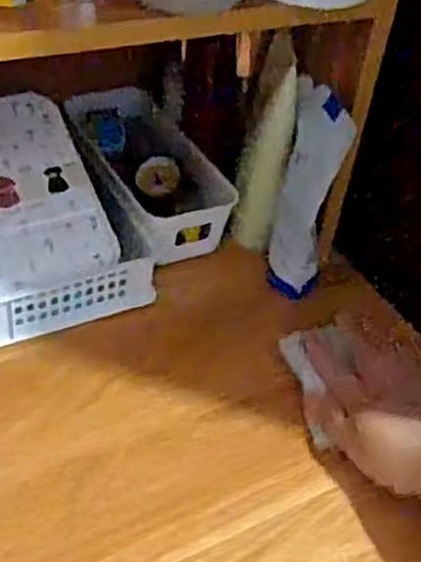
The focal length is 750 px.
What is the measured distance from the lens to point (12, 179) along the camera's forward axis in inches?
22.57

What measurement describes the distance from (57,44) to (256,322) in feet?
0.87

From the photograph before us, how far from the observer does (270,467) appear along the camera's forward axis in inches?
20.22

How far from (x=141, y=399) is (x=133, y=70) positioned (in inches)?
12.62

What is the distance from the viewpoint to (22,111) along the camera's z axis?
1.955 ft

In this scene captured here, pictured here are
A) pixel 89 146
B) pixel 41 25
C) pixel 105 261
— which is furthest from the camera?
pixel 89 146

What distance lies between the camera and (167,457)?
52.1 cm

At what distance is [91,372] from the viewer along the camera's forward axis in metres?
0.57

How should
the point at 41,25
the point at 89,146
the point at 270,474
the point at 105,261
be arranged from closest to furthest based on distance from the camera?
the point at 41,25 → the point at 270,474 → the point at 105,261 → the point at 89,146

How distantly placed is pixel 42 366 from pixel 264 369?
0.543 feet

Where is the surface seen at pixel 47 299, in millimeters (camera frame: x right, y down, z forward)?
(-120, 13, 564)

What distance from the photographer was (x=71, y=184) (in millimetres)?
588

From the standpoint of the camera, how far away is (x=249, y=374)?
570 millimetres

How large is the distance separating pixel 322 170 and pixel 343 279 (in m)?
0.11

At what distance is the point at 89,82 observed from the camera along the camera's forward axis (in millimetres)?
691

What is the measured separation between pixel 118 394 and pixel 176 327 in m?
0.07

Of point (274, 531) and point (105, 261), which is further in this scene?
point (105, 261)

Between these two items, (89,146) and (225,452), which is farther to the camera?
(89,146)

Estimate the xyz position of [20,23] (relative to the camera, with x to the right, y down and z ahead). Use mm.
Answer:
(-114, -155, 449)

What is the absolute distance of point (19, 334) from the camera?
56.2 centimetres

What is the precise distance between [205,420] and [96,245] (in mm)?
159

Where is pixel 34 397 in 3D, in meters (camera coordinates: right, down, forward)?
(-0.125, 0.083, 0.548)
